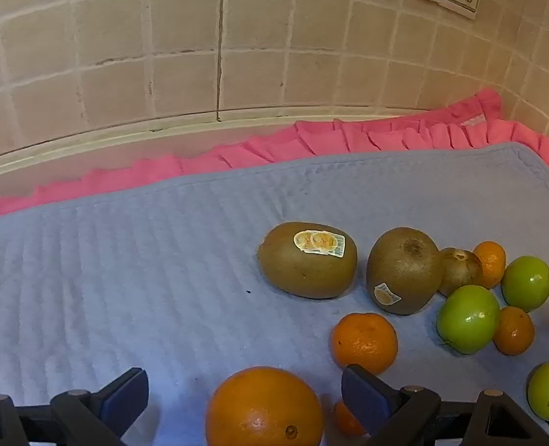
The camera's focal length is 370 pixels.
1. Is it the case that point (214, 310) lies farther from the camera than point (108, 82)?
no
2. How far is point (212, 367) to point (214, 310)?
4.2 centimeters
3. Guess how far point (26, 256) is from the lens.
23.8 centimeters
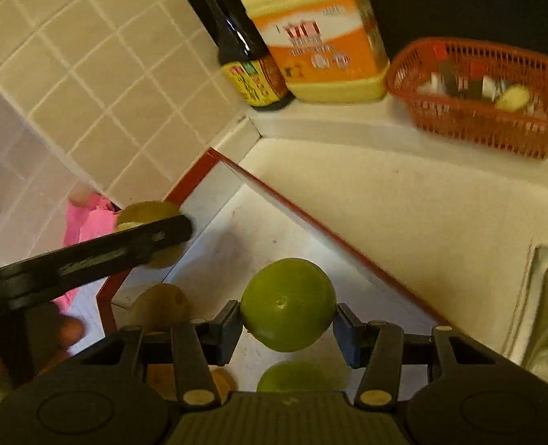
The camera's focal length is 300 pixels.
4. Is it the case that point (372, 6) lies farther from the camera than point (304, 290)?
yes
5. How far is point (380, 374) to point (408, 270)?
22.7 centimeters
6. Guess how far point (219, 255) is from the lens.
32.1 centimeters
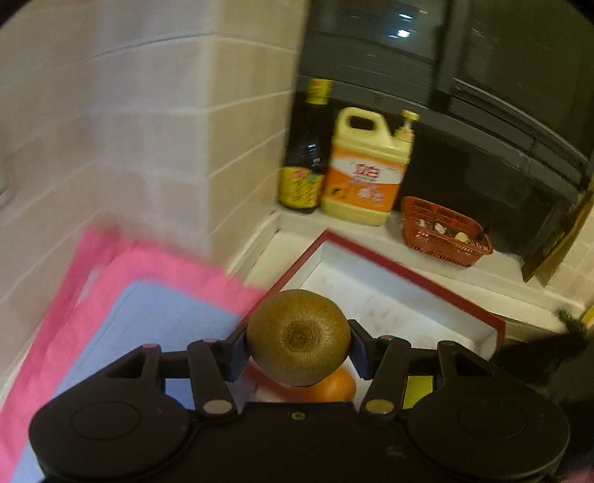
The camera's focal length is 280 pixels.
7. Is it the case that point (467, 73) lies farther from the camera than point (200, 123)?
yes
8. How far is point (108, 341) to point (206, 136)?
28.1 centimeters
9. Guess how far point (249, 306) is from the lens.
36.5 centimeters
